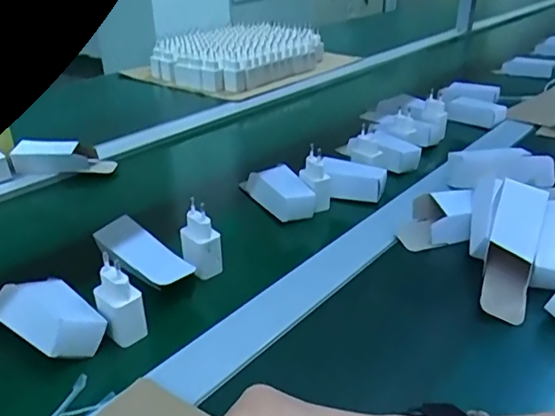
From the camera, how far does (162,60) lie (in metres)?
1.212

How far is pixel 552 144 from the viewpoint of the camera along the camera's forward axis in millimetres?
871

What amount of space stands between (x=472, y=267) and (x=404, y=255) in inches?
2.85

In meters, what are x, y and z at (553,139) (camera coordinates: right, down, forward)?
(0.446, -0.111, 0.864)

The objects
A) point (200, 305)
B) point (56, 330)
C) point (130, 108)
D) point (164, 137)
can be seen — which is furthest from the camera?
point (130, 108)

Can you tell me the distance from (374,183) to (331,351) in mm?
214

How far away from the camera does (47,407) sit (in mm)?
443

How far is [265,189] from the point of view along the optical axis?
67.3cm

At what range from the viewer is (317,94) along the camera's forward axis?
4.805 feet

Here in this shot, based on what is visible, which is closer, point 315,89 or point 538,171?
point 538,171

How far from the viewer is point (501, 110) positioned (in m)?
0.939

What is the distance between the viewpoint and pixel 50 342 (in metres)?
0.419

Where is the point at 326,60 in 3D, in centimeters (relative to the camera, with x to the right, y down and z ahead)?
(13.3, -40.2, 146.3)

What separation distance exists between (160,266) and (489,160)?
17.01 inches

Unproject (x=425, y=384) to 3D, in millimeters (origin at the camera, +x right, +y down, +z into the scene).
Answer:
(162, 193, 586)

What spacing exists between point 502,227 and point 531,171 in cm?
17.1

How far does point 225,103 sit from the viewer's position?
3.613 ft

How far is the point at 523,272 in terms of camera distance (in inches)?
18.47

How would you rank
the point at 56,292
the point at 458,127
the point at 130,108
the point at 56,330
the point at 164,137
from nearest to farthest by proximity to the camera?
the point at 56,330
the point at 56,292
the point at 458,127
the point at 164,137
the point at 130,108

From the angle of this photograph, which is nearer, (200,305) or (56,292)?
(56,292)

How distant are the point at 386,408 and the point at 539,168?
371 millimetres

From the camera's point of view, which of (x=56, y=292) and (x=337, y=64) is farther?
(x=337, y=64)

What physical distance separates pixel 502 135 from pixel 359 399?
1.885ft
